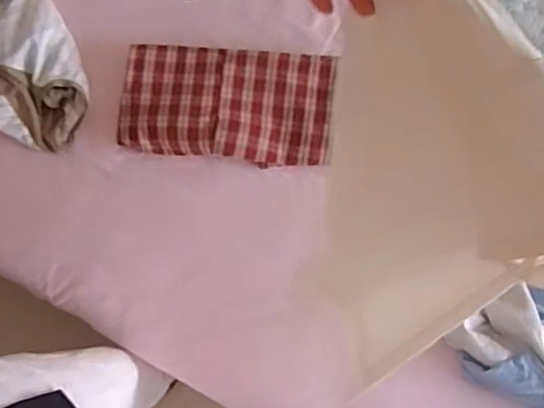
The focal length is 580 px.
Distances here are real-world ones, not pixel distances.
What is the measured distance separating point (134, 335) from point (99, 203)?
20.5 cm

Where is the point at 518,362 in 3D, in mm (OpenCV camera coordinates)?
(331, 213, 784)

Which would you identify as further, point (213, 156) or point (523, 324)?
point (213, 156)

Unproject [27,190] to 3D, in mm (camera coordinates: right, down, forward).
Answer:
(-372, -20, 887)

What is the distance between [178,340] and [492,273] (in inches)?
20.75

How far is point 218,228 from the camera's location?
0.88 metres

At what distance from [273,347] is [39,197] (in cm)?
41.7

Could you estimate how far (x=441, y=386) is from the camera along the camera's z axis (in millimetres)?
801

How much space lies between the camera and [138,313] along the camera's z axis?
2.818 ft

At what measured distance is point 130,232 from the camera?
877 mm

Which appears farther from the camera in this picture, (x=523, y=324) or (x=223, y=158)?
(x=223, y=158)

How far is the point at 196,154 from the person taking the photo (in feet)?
2.96

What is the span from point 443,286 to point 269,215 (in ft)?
1.31

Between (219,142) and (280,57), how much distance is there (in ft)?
0.54

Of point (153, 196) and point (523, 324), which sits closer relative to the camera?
point (523, 324)

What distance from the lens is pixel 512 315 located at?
31.84 inches

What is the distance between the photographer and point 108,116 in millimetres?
928

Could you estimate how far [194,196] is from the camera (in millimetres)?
893

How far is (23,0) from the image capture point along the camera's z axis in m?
0.94

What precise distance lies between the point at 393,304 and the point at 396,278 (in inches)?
1.11

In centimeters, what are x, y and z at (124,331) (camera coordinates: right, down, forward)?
(-21.9, 18.8, 86.2)
